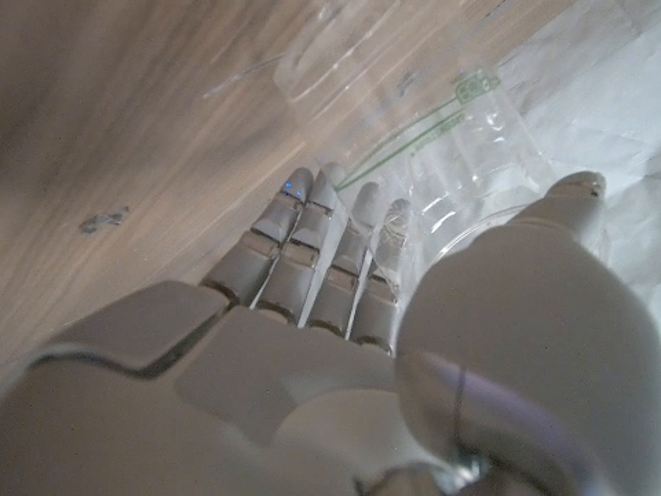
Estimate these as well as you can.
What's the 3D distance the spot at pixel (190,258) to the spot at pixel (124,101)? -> About 32.0 cm.
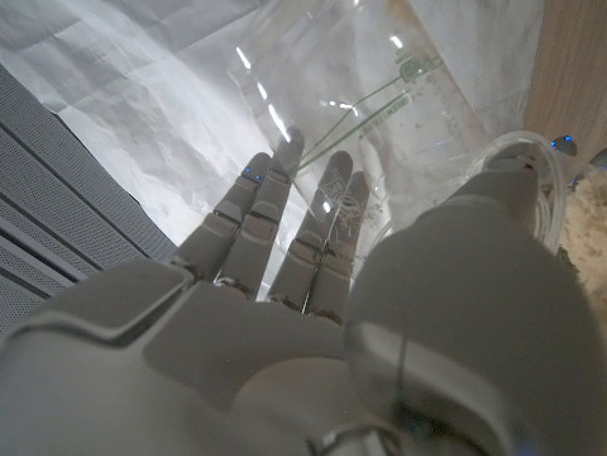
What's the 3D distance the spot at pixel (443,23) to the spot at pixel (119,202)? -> About 145.3 cm.
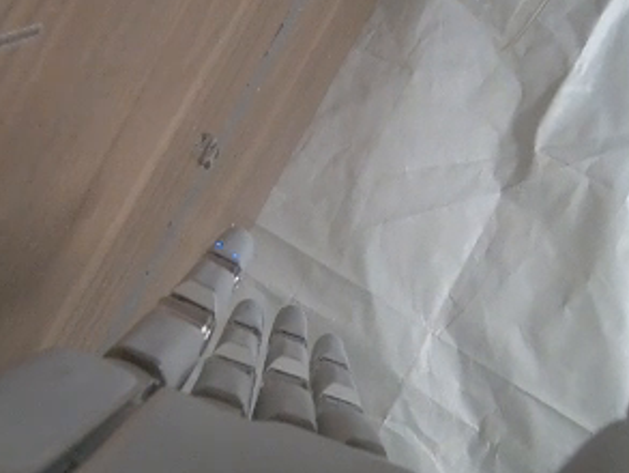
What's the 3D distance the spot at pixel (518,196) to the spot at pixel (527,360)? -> About 18.3 cm.
